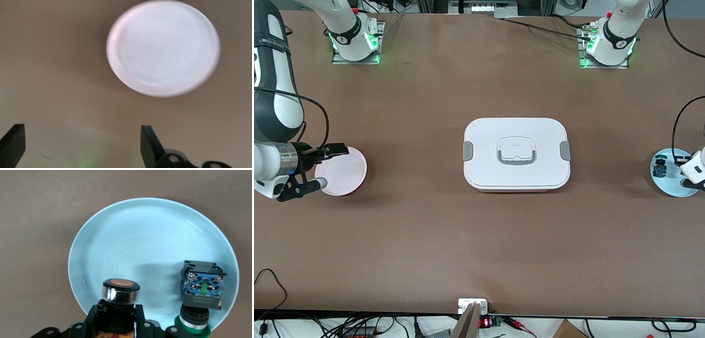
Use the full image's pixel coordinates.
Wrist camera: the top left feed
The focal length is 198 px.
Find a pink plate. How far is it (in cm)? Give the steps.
Location: (163, 47)
Edge pixels: (106, 48), (220, 48)
Span in the image = 220 - 106 = 114 px
Actual span: about 19.1 cm
Depth = focal length * actual span / span in the image = 198 * 19.1 / 114 = 33.2 cm
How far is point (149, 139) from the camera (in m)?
0.125
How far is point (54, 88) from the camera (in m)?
0.470
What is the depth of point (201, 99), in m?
0.390
